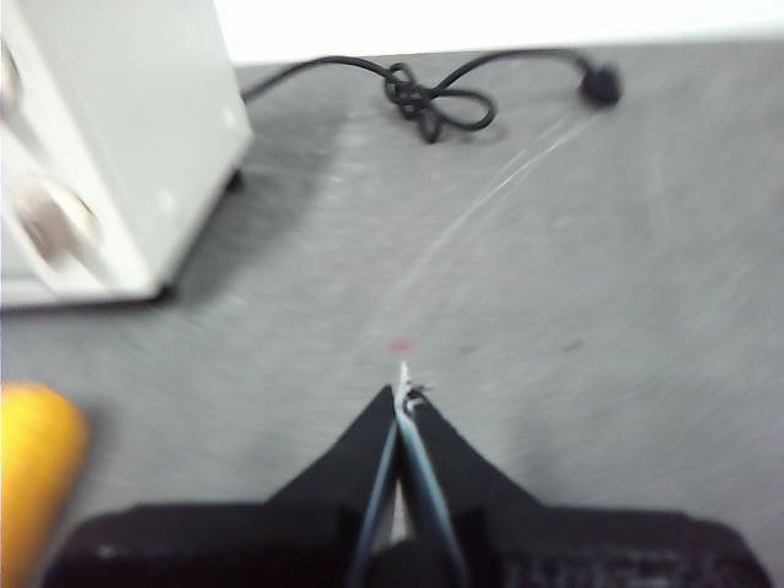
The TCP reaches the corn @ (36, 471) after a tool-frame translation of 6 inches to the left, 3 inches down and 3 inches forward.
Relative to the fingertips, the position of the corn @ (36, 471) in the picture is lower.
